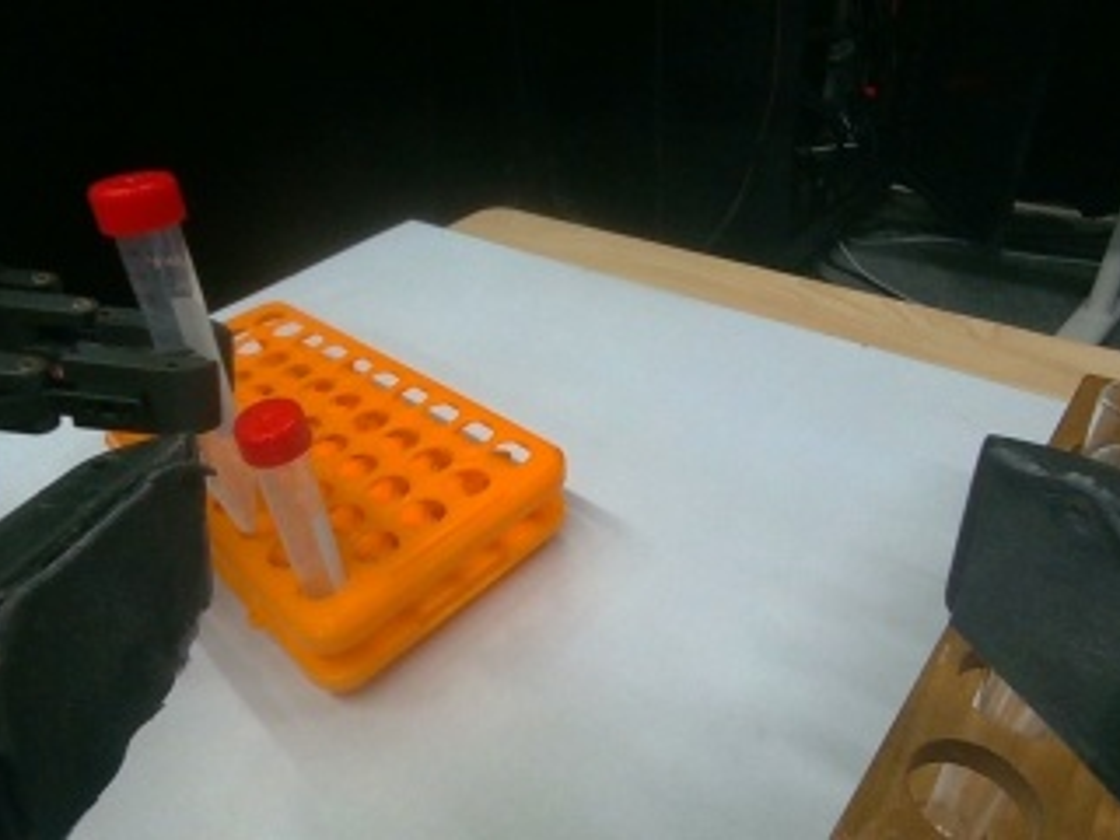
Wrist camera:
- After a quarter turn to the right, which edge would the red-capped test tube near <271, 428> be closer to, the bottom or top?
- Top
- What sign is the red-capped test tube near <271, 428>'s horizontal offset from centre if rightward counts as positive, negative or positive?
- Negative
